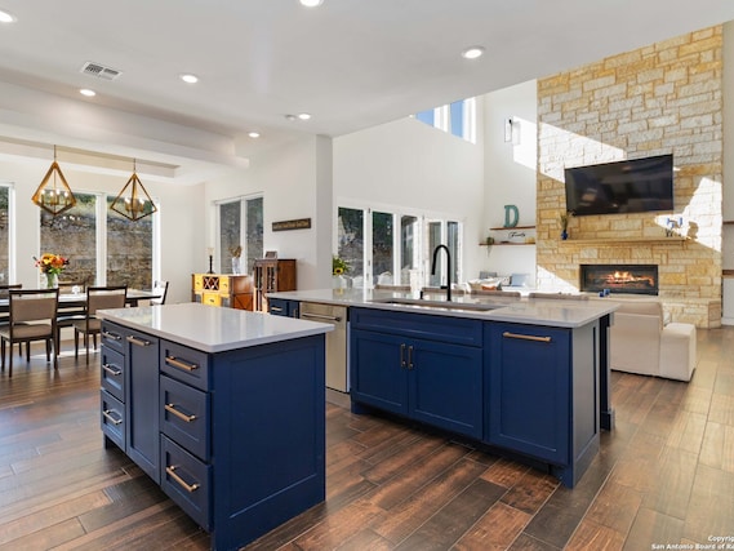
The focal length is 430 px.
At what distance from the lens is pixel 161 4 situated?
2757 millimetres

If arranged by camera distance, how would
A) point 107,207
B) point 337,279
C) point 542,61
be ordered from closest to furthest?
point 542,61, point 337,279, point 107,207

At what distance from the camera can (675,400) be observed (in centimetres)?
369

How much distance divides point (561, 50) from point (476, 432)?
3038 mm

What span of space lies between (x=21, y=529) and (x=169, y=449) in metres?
0.73

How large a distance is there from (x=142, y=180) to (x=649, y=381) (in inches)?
294

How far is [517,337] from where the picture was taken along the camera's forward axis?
2402mm

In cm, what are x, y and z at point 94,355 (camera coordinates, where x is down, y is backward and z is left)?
(101, -527, 343)

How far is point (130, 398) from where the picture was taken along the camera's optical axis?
2.30 metres

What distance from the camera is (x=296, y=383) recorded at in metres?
2.02

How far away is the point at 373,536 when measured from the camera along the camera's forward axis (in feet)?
6.15

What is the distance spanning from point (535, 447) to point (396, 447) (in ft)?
2.79

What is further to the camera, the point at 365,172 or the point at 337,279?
the point at 365,172

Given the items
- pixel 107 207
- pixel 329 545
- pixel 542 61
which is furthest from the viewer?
pixel 107 207

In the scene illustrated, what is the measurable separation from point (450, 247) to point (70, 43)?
8.58 m

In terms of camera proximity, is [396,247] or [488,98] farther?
[488,98]

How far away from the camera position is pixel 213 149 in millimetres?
5823

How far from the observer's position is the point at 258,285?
6108 mm

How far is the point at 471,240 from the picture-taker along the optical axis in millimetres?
10765

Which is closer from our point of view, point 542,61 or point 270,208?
point 542,61

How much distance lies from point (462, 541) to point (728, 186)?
29.6ft

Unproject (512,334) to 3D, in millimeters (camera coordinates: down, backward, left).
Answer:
(330, -2423, -807)

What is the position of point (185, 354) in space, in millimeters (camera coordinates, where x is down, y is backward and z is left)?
(345, -1854, 801)
